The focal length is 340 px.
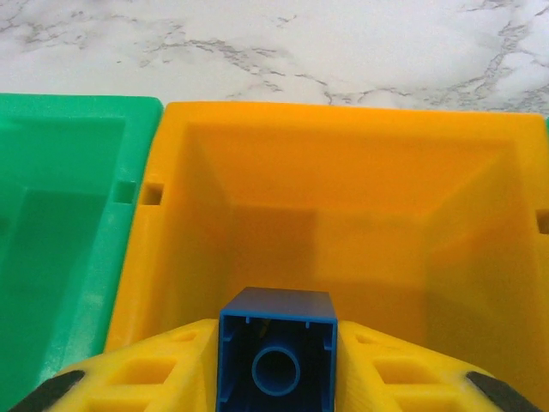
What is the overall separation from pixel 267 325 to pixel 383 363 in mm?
42

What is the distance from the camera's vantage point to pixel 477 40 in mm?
204

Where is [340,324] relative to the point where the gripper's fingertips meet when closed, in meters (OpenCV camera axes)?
(0.017, -0.006, -0.005)

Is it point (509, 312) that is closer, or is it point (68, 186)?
point (509, 312)

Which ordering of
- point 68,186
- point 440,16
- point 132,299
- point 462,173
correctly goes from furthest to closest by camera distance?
point 440,16, point 68,186, point 462,173, point 132,299

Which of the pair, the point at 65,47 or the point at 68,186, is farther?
the point at 65,47

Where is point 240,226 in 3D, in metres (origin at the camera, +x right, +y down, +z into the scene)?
(-0.017, 0.009, 0.174)

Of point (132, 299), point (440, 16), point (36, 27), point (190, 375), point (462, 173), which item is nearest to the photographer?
point (190, 375)

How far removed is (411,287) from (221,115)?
0.115 meters

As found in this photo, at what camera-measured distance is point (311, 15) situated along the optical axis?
0.219 meters

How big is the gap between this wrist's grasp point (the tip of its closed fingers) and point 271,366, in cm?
0.9

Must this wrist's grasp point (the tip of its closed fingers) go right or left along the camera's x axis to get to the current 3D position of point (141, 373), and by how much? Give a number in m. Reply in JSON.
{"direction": "left", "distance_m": 0.029}

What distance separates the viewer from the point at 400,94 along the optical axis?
0.196 m

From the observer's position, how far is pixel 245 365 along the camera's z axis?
98mm

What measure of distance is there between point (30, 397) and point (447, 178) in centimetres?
13.4

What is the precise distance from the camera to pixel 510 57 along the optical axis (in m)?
0.198

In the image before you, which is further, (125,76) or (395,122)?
(125,76)

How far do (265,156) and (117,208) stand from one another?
0.056m

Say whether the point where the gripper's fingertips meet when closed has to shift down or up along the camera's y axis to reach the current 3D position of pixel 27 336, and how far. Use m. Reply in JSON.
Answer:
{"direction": "down", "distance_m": 0.028}

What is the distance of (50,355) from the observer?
16.4cm

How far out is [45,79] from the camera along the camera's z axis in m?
0.220

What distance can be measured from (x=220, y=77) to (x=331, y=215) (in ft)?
0.369

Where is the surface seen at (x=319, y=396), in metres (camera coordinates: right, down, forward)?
(0.012, 0.050, 0.089)

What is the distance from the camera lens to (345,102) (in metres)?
0.197

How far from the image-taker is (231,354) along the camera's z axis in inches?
3.54

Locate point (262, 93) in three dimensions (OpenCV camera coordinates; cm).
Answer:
(-0.7, -6.9, 20.3)

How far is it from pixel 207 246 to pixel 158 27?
0.558 feet
